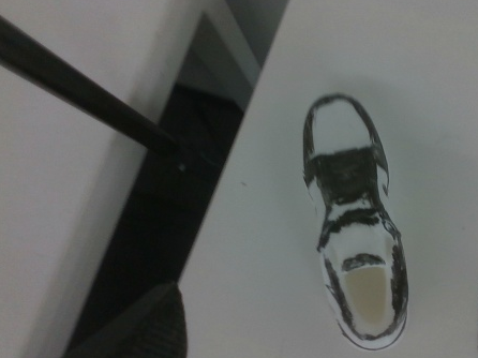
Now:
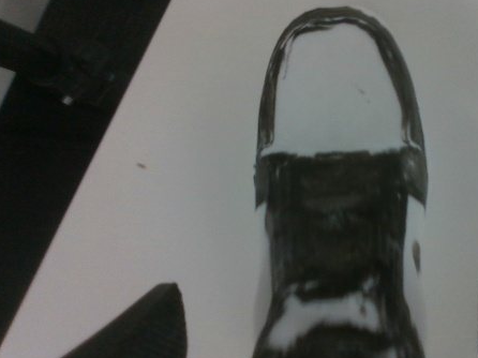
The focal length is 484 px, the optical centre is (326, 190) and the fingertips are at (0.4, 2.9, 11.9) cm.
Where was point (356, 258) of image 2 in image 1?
[358, 187]
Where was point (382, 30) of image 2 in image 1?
[355, 100]
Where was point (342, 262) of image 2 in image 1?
[352, 189]
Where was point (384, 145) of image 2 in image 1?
[363, 144]
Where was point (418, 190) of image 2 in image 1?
[381, 163]
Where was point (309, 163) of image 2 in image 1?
[332, 156]
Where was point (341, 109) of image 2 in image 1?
[342, 132]
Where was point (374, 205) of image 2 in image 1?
[362, 167]
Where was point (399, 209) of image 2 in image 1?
[373, 168]
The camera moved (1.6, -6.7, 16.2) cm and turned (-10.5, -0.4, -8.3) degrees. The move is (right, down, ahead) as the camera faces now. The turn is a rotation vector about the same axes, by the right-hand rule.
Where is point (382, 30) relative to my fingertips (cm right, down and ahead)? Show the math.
Same point in image 1: (355, 100)
Lens distortion: small, but the point shifts too little to triangulate reliably
Estimated depth ~ 14.3 cm
Right of the camera = (x - centre x) * depth / focal length = (382 - 326) * 14.3 / 484 = 1.7 cm
Down from the camera = (y - centre y) * depth / focal length = (30 - 190) * 14.3 / 484 = -4.7 cm
Offset = (right, down, depth) - fingertips = (1.7, -4.7, 14.3) - (0.4, 2.9, 11.9) = (1.3, -7.6, 2.4) cm
Between the fingers? no
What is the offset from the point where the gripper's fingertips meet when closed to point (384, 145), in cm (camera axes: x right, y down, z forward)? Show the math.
Same point in image 1: (363, 144)
Lens distortion: small
Corrected for the turn = (363, 144) rotated by (10.5, 0.4, 8.3) degrees = (381, 59)
Parallax in y = 59 - 145 = -86 px
Pixels from centre = 59 - 190 = -131 px
Depth = (focal length * move down - pixels from centre * move ahead) / parallax = (484 * (-6.7) - (-131) * 16.2) / (-86) = (-3242.8 - (-2122.2)) / (-86) = -1120.6 / (-86) = 13.0 cm
Right of the camera = (x - centre x) * depth / focal length = (384 - 326) * 13.0 / 484 = 1.6 cm
Down from the camera = (y - centre y) * depth / focal length = (145 - 190) * 13.0 / 484 = -1.2 cm
Offset = (right, down, depth) - fingertips = (1.6, -1.2, 13.0) - (0.4, 2.9, 11.9) = (1.2, -4.1, 1.1) cm
Between the fingers? no
